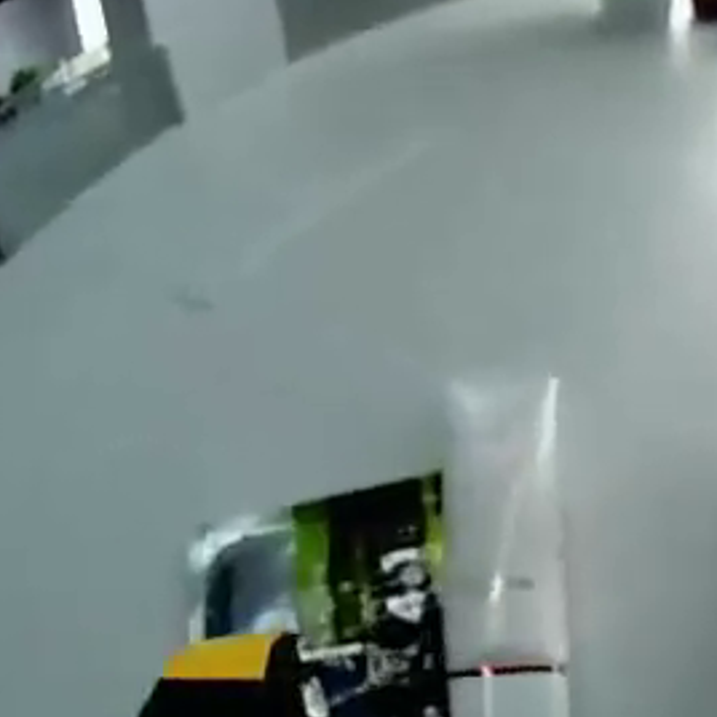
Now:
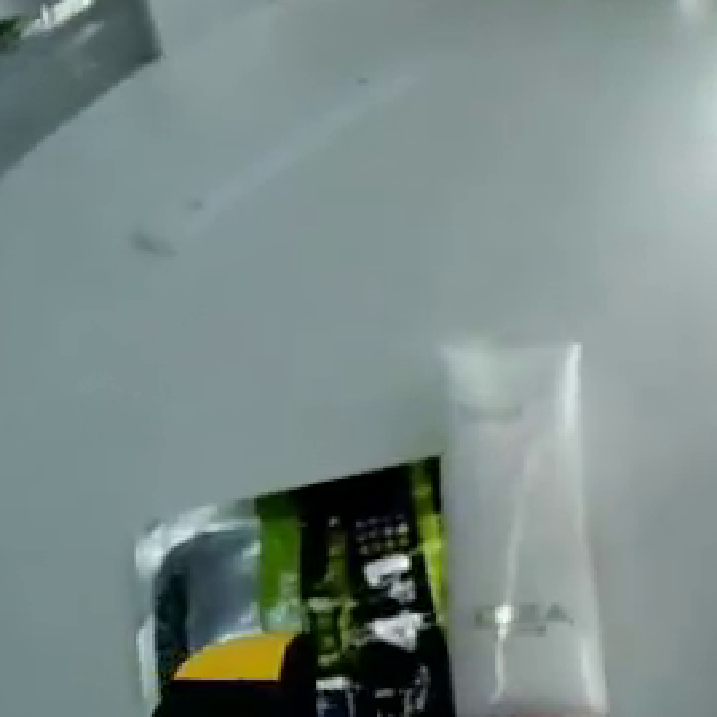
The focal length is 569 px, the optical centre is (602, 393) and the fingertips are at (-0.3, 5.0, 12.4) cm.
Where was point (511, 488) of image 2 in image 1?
[496, 490]
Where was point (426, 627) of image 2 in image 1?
[429, 604]
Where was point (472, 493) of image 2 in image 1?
[465, 496]
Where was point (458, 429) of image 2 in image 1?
[454, 447]
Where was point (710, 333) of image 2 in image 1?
[674, 365]
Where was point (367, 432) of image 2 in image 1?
[378, 452]
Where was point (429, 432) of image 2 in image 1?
[433, 451]
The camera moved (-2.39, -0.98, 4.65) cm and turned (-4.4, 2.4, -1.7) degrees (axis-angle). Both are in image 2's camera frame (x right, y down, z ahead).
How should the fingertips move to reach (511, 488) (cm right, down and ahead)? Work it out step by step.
Same point in image 1: (496, 490)
Lens distortion: small
Without the rotation = (496, 490) rotated by (4.4, -2.4, 1.7) degrees = (470, 443)
Shift in y = 443 - 488 = -45 px
Pixels from centre = 443 - 393 = 50 px
Depth = (focal length × move down - pixels from centre × move ahead) / shift = (569 × (-0.98) - 50 × 4.65) / (-45) = (-557.62 - 232.5) / (-45) = -790.12 / (-45) = 17.6 cm
Right of the camera = (x - centre x) × depth / focal length = (511 - 602) × 17.6 / 569 = -2.8 cm
Down from the camera = (y - centre y) × depth / focal length = (488 - 393) × 17.6 / 569 = 2.9 cm
Offset = (right, down, depth) - fingertips = (-2.8, 2.9, 17.6) - (-0.3, 5.0, 12.4) = (-2.5, -2.1, 5.2) cm
Between the fingers? no
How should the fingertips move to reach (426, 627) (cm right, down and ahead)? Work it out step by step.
Same point in image 1: (429, 604)
Lens distortion: significant, but it mostly cancels in the depth
Without the rotation = (429, 604) rotated by (4.4, -2.4, 1.7) degrees = (402, 553)
Shift in y = 553 - 627 = -74 px
Pixels from centre = 553 - 393 = 160 px
Depth = (focal length × move down - pixels from centre × move ahead) / shift = (569 × (-0.98) - 160 × 4.65) / (-74) = (-557.62 - 744) / (-74) = -1301.62 / (-74) = 17.6 cm
Right of the camera ≈ -6.0 cm
Down from the camera ≈ 8.0 cm
Offset = (right, down, depth) - fingertips = (-6.0, 8.0, 17.6) - (-0.3, 5.0, 12.4) = (-5.7, 3.0, 5.2) cm
Between the fingers? no
